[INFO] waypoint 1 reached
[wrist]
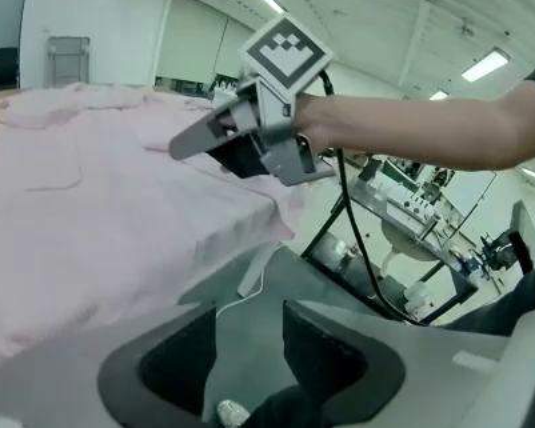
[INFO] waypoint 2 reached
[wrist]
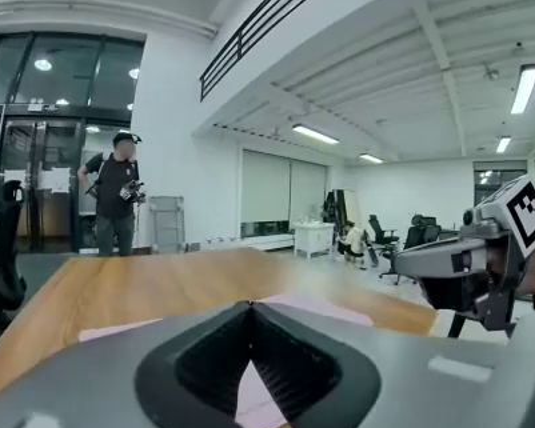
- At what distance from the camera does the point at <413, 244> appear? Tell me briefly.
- Somewhere near 304.4 centimetres.
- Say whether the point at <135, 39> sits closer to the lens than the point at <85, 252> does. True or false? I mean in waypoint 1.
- false
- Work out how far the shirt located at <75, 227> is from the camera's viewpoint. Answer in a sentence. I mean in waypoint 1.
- It's 14.0 centimetres away.
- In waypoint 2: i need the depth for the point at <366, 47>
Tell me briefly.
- Depth: 158.7 centimetres.
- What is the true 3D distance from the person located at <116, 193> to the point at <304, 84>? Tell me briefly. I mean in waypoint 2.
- Around 261.6 centimetres.
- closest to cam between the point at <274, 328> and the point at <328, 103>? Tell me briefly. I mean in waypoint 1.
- The point at <328, 103>, I think.
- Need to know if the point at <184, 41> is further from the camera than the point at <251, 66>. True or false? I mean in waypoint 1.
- true
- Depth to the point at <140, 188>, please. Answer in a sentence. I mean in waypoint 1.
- It's roughly 21.8 centimetres from the lens.
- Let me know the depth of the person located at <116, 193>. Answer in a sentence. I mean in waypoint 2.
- That's 161.0 centimetres.
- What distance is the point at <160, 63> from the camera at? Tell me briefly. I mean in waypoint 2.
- Somewhere near 308.0 centimetres.
